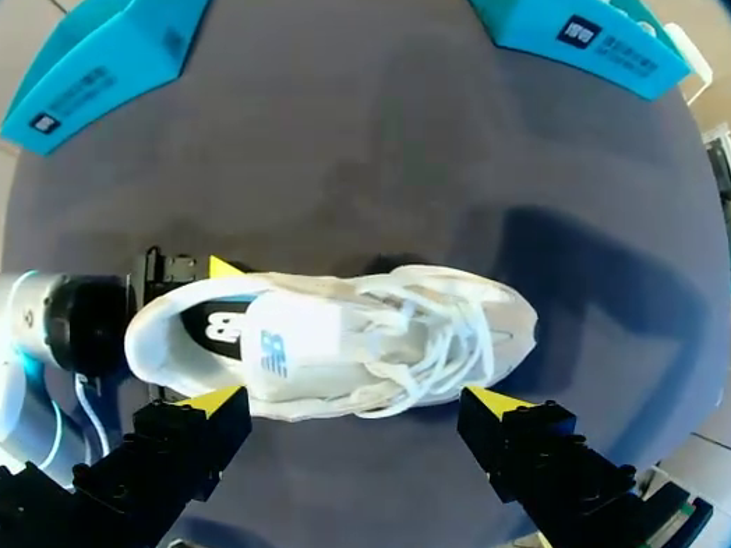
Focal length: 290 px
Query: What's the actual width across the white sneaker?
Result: About 7.7 cm.
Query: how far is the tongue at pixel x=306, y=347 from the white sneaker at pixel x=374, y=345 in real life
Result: About 3.8 cm.
